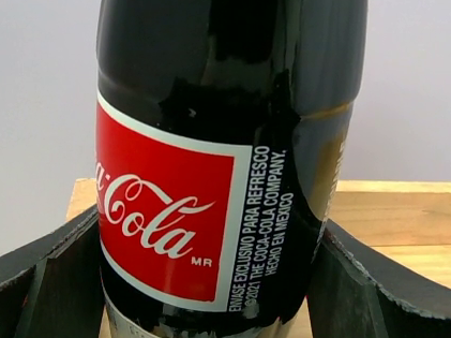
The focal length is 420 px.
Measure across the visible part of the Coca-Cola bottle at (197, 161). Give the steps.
Physical size ~ 5.6 cm
Opposite edges: (97, 160), (338, 163)
Apparent size = sqrt((338 - 97)**2 + (163 - 160)**2) = 241 px
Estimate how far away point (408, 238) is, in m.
0.32
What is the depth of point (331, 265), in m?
0.11
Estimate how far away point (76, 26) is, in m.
0.31
